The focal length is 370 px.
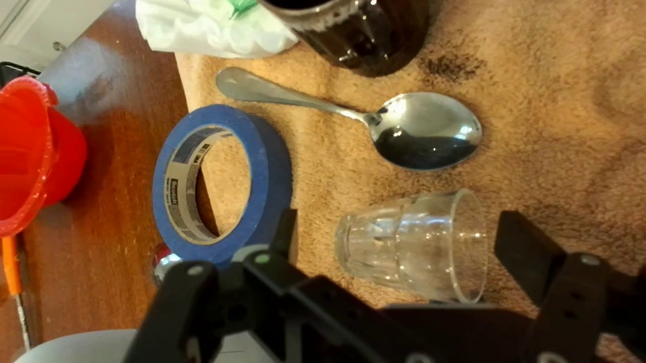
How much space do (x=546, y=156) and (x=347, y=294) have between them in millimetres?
140

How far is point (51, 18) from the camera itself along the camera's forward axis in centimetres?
145.5

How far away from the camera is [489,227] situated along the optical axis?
7.35 inches

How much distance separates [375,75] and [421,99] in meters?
0.04

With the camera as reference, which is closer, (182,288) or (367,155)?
(182,288)

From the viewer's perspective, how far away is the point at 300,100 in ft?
0.80

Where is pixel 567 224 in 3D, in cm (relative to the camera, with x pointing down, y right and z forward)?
(1.9, 11.2, 17.1)

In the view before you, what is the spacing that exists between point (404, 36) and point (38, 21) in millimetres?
1788

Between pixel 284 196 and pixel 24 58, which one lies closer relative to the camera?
pixel 284 196

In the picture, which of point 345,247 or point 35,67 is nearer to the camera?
point 345,247

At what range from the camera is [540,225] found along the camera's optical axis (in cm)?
17.6

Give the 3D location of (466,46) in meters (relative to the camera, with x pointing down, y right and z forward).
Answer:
(-0.076, 0.078, 0.205)

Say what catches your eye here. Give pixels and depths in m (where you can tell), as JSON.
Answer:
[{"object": "red bowl", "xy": [63, 156], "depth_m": 0.327}, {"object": "tan towel", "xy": [565, 126], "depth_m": 0.177}, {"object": "clear tumbler", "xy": [411, 246]}, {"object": "metal spoon", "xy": [426, 131], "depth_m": 0.193}, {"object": "dark wooden table", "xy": [116, 191], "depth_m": 0.337}, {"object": "dark glazed mug", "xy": [363, 36], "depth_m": 0.173}]

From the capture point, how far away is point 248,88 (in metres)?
0.27

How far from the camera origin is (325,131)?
237 mm

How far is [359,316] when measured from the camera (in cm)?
8.3

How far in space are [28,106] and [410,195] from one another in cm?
37.7

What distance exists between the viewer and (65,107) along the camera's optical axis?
1.310 ft
